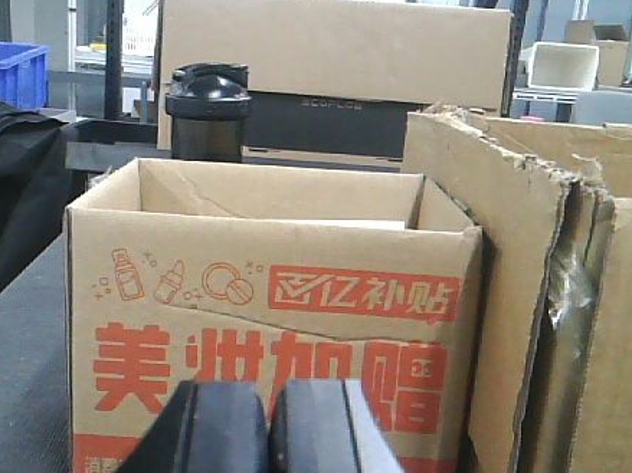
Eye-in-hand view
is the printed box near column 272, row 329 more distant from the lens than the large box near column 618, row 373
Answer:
Yes.
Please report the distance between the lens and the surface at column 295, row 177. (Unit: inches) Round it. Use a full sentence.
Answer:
From the lens, the surface at column 295, row 177 is about 19 inches away.
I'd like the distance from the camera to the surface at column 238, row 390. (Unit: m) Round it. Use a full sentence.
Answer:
Looking through the camera, the surface at column 238, row 390 is about 0.10 meters away.
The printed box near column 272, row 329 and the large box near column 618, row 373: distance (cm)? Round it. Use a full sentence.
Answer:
Taking depth into account, the printed box near column 272, row 329 and the large box near column 618, row 373 are 15 centimeters apart.
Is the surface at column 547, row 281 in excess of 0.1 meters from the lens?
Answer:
Yes.
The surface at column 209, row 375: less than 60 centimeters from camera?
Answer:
Yes.
